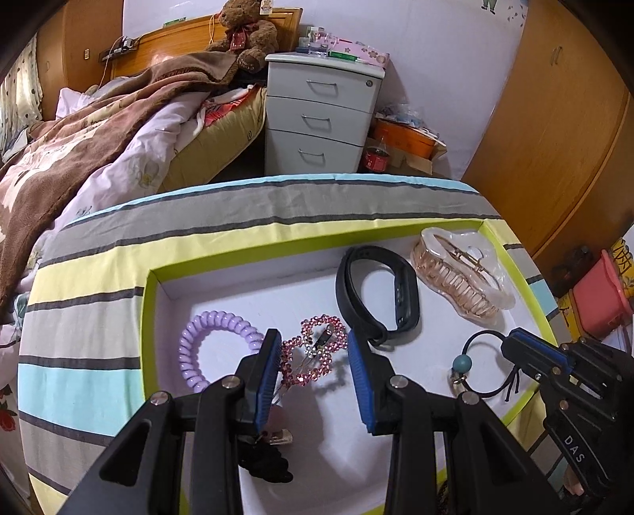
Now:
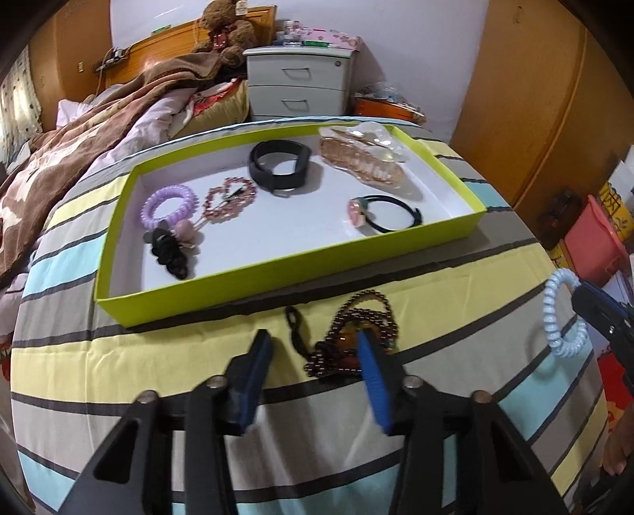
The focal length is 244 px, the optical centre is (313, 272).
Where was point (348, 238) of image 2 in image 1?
hidden
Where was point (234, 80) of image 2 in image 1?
[251, 87]
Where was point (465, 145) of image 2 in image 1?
[482, 179]
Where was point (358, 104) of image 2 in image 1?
[380, 127]
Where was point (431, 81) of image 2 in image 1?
[454, 108]
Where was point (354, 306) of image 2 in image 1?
hidden
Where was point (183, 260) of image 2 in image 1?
[285, 468]
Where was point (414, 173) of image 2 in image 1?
hidden
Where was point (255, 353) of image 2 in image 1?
on the gripper
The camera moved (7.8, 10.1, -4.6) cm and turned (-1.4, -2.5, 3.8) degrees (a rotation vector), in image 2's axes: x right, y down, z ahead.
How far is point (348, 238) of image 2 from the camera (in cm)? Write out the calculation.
In image 1: hidden, so can't triangulate
Estimated depth ≈ 16.6 cm
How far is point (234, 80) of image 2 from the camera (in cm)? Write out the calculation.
In image 1: (251, 87)
Lens distortion: too large to triangulate
Estimated depth ≈ 73.6 cm
